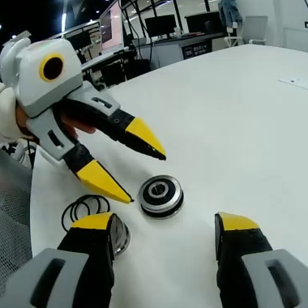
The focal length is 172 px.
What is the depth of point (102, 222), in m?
0.092
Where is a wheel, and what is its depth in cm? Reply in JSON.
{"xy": [161, 195], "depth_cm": 14.5}
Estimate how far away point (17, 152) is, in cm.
61.7
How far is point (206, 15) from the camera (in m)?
2.495
